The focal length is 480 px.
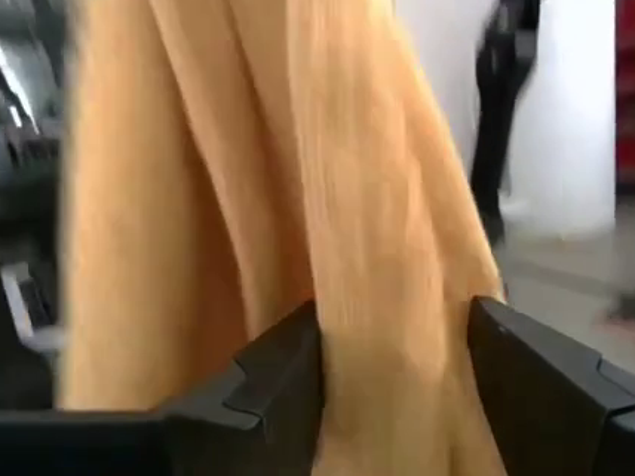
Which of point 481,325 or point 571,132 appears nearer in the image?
point 481,325

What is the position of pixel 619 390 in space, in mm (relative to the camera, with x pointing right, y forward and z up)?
(41, 61, -21)

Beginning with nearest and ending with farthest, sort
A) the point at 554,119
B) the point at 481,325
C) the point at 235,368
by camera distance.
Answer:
the point at 235,368, the point at 481,325, the point at 554,119

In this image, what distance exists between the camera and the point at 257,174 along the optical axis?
111 mm

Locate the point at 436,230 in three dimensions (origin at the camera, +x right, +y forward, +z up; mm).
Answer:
(26, 101, 2)

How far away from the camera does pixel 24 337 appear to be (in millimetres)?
466

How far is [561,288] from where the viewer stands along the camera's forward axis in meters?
2.037

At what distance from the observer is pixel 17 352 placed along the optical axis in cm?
45.4

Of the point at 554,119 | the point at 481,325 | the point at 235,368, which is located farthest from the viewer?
the point at 554,119

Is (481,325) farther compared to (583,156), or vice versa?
(583,156)

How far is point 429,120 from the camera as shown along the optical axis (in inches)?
4.04

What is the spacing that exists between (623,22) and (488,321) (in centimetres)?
391.6

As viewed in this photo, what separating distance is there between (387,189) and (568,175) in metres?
2.938

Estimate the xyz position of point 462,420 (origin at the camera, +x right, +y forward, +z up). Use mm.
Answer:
(29, 94, -37)

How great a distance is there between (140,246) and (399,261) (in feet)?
0.193

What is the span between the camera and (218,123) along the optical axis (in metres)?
0.109

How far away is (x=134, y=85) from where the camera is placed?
112 mm

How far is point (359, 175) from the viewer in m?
0.093

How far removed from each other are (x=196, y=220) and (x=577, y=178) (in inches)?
116.82

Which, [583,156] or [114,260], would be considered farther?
[583,156]

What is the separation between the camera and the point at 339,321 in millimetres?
91

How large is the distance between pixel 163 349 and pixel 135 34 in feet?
0.235

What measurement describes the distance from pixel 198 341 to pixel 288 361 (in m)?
0.048
